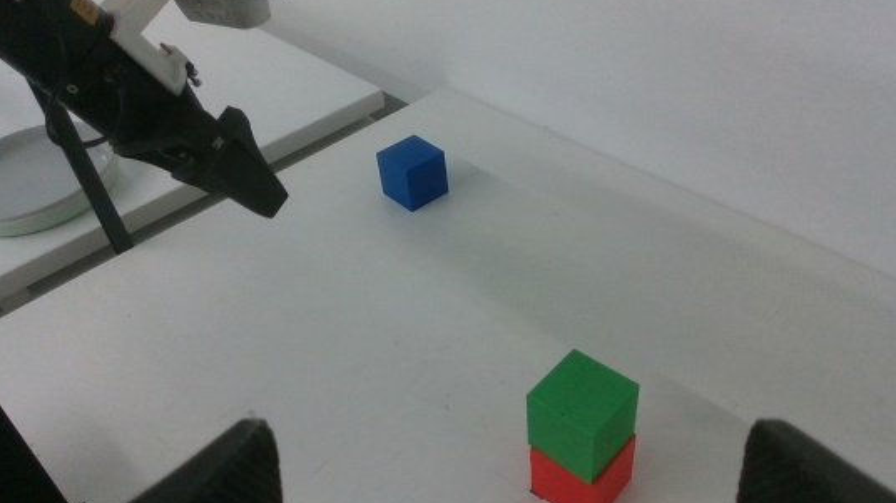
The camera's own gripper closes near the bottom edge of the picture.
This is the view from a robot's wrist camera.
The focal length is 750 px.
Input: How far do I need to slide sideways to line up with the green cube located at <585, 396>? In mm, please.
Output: Right by 65 mm
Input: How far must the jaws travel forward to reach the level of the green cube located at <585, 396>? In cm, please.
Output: 31 cm
